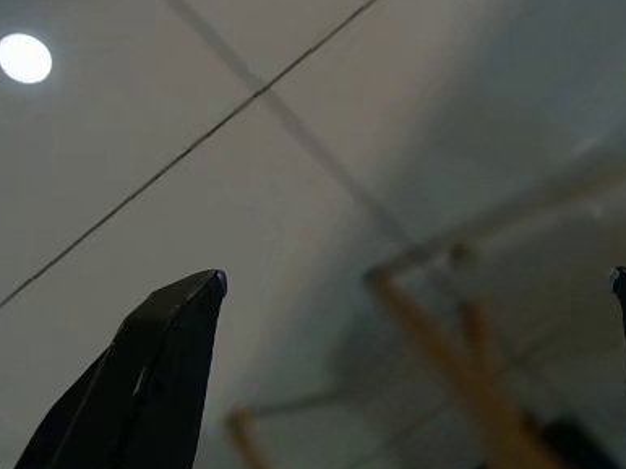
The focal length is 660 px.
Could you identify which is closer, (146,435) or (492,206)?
(146,435)

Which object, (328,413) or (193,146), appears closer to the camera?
(193,146)

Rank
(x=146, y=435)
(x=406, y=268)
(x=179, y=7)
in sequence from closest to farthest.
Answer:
(x=146, y=435) → (x=179, y=7) → (x=406, y=268)

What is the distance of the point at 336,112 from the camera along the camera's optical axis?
69.2 centimetres

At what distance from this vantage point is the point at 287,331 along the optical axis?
2.753 ft

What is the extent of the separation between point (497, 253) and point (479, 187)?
3.92 inches

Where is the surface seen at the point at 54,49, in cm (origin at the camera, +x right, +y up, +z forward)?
(-23.6, 17.0, 61.3)

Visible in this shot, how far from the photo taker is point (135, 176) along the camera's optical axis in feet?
2.287

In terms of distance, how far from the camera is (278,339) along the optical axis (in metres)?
0.845

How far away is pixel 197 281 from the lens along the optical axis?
0.107 meters

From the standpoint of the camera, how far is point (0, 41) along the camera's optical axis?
60.0 cm

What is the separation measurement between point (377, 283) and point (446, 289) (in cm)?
10.1

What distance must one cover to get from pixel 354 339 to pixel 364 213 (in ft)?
0.645

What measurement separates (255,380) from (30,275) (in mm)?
304

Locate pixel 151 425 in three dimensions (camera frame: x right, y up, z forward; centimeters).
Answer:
(-1.9, -2.3, 8.3)

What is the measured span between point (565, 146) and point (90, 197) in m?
0.554

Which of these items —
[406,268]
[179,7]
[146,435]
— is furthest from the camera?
[406,268]

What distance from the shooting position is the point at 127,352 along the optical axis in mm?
85

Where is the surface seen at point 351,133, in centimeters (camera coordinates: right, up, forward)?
(4.2, 10.9, 70.9)

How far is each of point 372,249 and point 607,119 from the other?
0.333 metres

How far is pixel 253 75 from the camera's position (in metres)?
0.653

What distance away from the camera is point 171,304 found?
0.315ft

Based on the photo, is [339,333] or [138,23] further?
[339,333]
